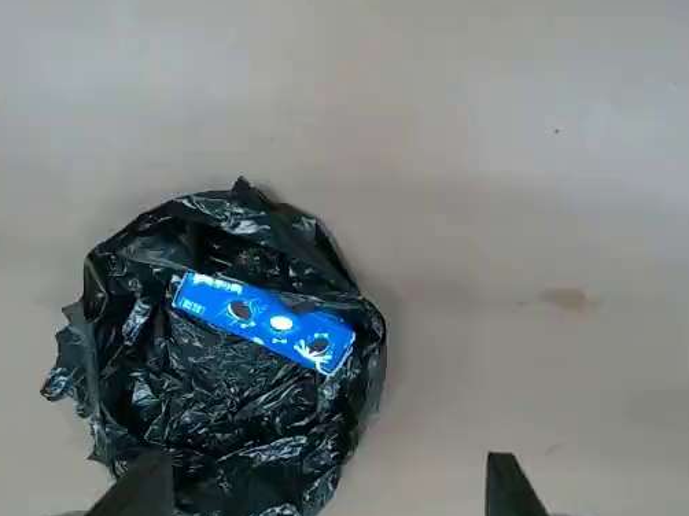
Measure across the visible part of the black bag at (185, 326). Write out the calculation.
Real size ≈ 33.5 cm
Endpoints: (88, 257), (355, 447)
Size in pixels = sqrt((355 - 88)^2 + (447 - 257)^2) = 328 px
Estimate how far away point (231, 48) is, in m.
0.50
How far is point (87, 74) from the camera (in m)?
0.49
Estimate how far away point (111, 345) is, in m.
0.54
